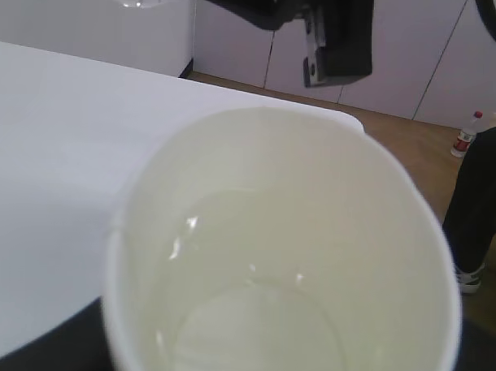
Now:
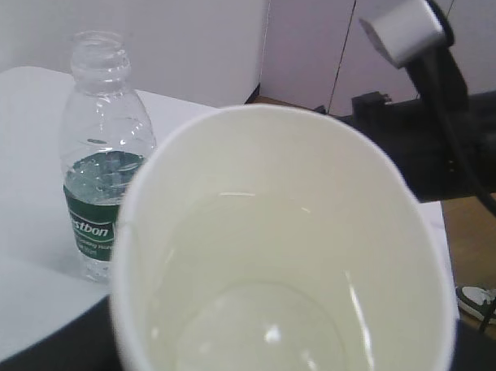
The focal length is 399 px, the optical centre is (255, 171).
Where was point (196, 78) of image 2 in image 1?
[121, 49]
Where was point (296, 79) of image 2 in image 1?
[230, 54]
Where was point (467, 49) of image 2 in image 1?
[392, 23]
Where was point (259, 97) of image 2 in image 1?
[194, 71]
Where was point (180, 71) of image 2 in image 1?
[102, 41]
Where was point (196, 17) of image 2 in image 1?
out of view
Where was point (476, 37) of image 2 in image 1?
[401, 11]
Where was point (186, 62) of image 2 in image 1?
[108, 32]
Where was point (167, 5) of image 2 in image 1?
out of view
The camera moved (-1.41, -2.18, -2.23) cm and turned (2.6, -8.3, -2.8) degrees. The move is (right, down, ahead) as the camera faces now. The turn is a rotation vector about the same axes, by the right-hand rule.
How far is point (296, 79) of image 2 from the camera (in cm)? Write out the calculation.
Match in image 1: (230, 54)
Lens distortion: small
With the camera's turn undone = (230, 54) rotated by (-2.6, 8.3, 2.8) degrees = (293, 74)
Parallax in y = 74 - 79 = -5 px, too small to triangulate
Estimated depth ≈ 220.3 cm
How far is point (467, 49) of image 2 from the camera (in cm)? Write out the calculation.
Match in image 1: (392, 23)
Lens distortion: small
With the camera's turn undone = (392, 23) rotated by (-2.6, 8.3, 2.8) degrees = (465, 43)
Parallax in y = 43 - 49 = -6 px, too small to triangulate
Estimated depth ≈ 190.5 cm
